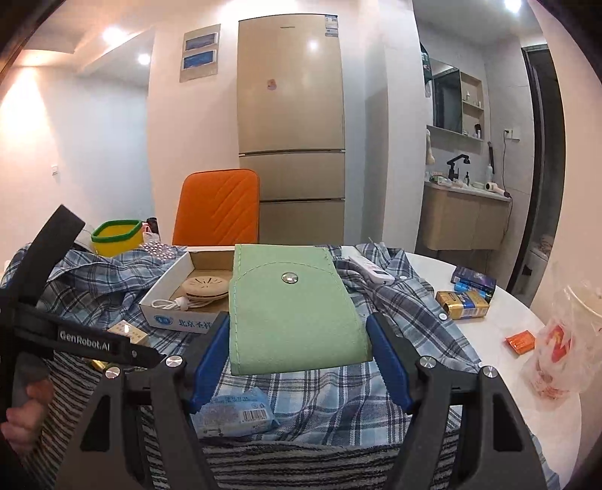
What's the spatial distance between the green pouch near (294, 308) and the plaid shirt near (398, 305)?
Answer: 21.8 centimetres or so.
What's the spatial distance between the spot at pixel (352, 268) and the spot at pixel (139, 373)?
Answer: 37.4 centimetres or so.
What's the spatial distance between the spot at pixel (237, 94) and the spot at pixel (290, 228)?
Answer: 75.4 centimetres or so.
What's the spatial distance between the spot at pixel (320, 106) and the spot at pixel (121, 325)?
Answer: 112.2 centimetres or so.
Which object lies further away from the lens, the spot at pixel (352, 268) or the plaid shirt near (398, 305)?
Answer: I think the spot at pixel (352, 268).
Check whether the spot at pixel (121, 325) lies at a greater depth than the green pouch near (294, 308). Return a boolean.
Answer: True
